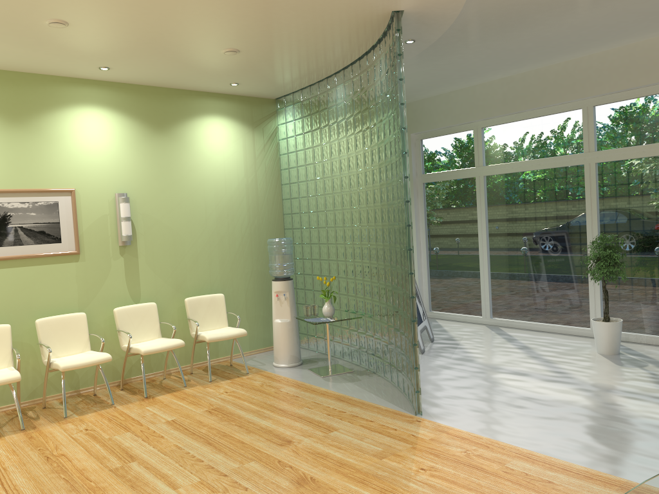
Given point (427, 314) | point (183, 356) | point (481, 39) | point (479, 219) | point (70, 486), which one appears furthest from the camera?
point (427, 314)

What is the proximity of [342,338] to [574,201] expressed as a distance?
347 centimetres

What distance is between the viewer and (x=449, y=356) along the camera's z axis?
6.72m

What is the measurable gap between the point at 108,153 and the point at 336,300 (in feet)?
10.1

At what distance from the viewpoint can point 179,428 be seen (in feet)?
15.9

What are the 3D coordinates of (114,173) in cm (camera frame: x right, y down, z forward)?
(-237, -81, 631)

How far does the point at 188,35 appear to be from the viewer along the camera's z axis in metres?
4.94

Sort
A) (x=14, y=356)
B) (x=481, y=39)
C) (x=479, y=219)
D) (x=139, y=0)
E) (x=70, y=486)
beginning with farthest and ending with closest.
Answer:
(x=479, y=219), (x=481, y=39), (x=14, y=356), (x=139, y=0), (x=70, y=486)

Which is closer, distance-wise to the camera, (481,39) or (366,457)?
(366,457)

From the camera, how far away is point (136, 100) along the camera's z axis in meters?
6.46

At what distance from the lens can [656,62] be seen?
635 centimetres

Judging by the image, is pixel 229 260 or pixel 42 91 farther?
pixel 229 260

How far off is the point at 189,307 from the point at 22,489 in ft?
9.76

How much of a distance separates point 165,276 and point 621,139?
5658mm

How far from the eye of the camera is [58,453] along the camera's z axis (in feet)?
14.6

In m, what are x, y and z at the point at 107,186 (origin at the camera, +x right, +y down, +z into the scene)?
(-2.44, -0.67, 6.25)

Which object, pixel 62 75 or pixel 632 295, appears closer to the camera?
pixel 62 75

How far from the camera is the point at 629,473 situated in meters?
3.56

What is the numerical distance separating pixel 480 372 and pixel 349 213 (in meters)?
2.22

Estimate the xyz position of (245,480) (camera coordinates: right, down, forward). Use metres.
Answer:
(-0.55, 1.54, 3.77)

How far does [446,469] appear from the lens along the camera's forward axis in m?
3.76

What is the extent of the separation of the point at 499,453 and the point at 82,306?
14.6 feet

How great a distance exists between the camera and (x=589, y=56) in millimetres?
6916
